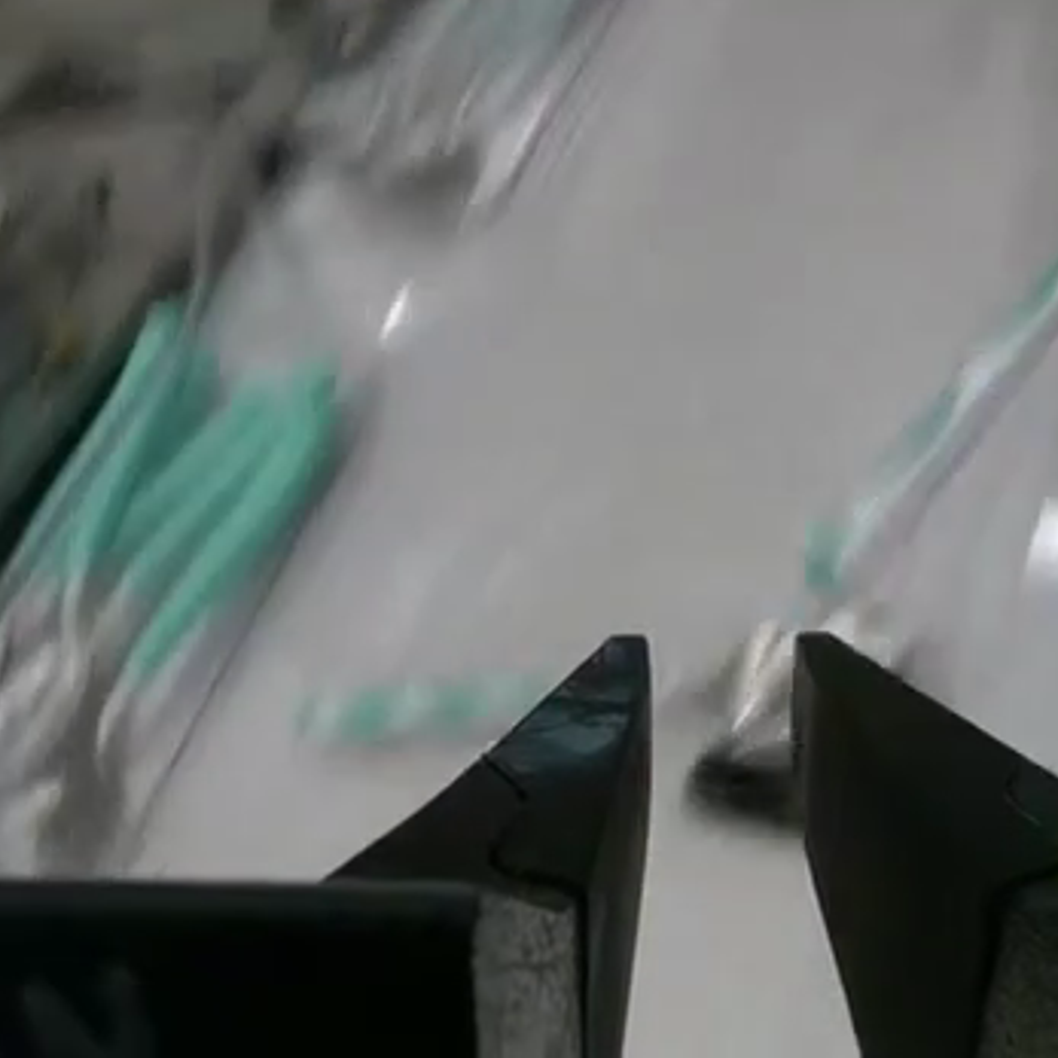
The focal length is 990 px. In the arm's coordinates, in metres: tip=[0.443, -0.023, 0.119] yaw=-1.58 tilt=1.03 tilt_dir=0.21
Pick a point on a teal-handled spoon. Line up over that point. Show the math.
Teal-handled spoon: at (977, 373)
Where the gripper would land: (882, 955)
Gap right in the picture ≈ 0.052 m
Gap up in the picture ≈ 0.149 m
Picture right, in the arm's axes = (cos(yaw), sin(yaw)) = (cos(-1.58), sin(-1.58)) = (-0.009, -1.000)
Picture up, in the arm's axes = (-sin(yaw), cos(yaw)) = (1.000, -0.009)
Move = gap right · picture right + gap up · picture up = 0.052 · (-0.009, -1.000) + 0.149 · (1.000, -0.009) = (0.149, -0.053) m
New position = tip + move = (0.443, -0.023) + (0.149, -0.053) = (0.592, -0.076) m
Length of the move = √(0.149² + (-0.053)²) = 0.158 m
Lined up already (within 0.02 m)? 0.158 ≥ 0.02, so no
